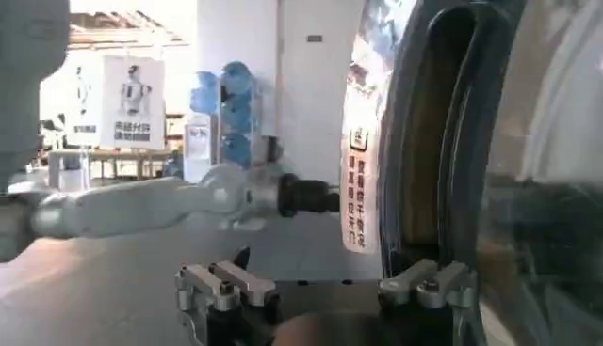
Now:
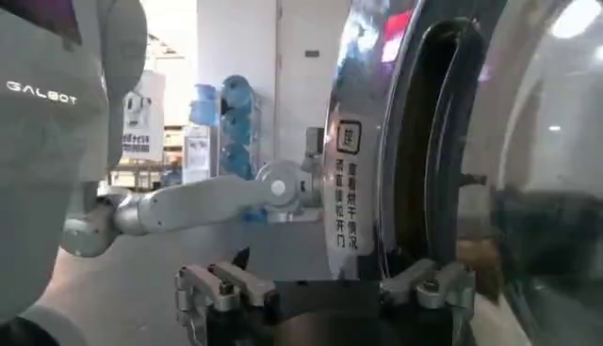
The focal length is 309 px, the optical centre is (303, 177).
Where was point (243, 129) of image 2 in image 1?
[243, 117]
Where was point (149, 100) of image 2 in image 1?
[149, 87]
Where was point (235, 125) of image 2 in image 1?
[235, 113]
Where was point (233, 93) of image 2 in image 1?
[232, 80]
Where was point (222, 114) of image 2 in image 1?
[223, 101]
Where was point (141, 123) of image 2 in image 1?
[142, 111]
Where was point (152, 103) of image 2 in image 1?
[151, 91]
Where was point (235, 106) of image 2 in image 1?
[235, 94]
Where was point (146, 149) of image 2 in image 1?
[146, 137]
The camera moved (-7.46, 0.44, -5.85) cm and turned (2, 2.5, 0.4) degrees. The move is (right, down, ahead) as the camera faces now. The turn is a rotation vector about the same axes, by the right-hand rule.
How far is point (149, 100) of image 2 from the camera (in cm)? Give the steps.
Same point in image 1: (149, 87)
Lens distortion: small
With the camera's turn undone = (149, 87) rotated by (-2, -2.5, -0.4) degrees = (133, 98)
Shift in x = 133 - 149 = -16 px
Pixels from centre = 133 - 303 = -170 px
Depth = (focal length * move right - pixels from centre * move ahead) / shift = (309 * (-7.46) - (-170) * (-5.85)) / (-16) = (-2305.14 - 994.5) / (-16) = -3299.64 / (-16) = 206.2 cm
